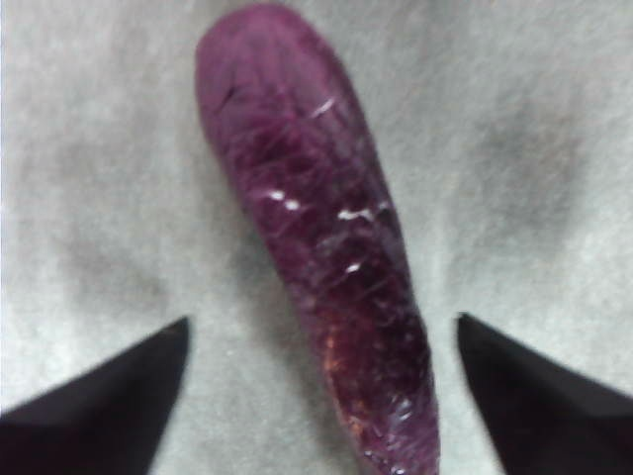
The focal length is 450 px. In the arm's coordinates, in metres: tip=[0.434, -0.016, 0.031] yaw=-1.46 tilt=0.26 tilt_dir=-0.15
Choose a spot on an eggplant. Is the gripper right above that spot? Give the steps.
Eggplant: pixel (306, 238)
Spot straight below the gripper: (323, 329)
Offset right in the picture ~ -0.006 m
Offset up in the picture ~ 0.029 m
Picture right, in the arm's axes = (cos(yaw), sin(yaw)) = (cos(-1.46), sin(-1.46)) = (0.111, -0.994)
Picture up, in the arm's axes = (-sin(yaw), cos(yaw)) = (0.994, 0.111)
Move = offset right * picture right + offset up * picture up = -0.006 * (0.111, -0.994) + 0.029 * (0.994, 0.111) = (0.028, 0.009) m
Goal = tip + move = (0.434, -0.016) + (0.028, 0.009) = (0.462, -0.007) m
Distance to move = sqrt(0.028**2 + 0.009**2) = 0.029 m
Lined up (within 0.02 m)? 0.029 >= 0.02, so no
